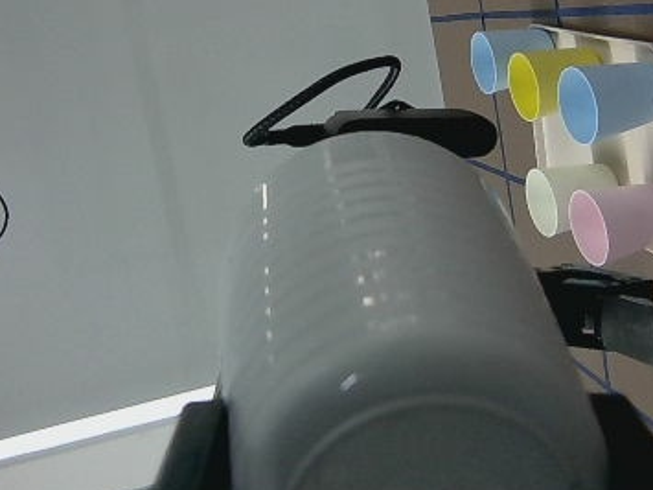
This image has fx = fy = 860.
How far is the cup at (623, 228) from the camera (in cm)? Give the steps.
Actual span ~ 6.6 cm
Endpoints: (619, 186), (626, 254)
Span in pixels = sqrt((626 - 619)**2 + (254 - 186)**2) = 68 px
Distance from the camera = focal length * actual span / span in pixels = 860 * 6.6 / 68 = 83.5 cm
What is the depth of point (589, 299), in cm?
37.2
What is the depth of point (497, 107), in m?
1.237
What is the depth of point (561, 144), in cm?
105.4
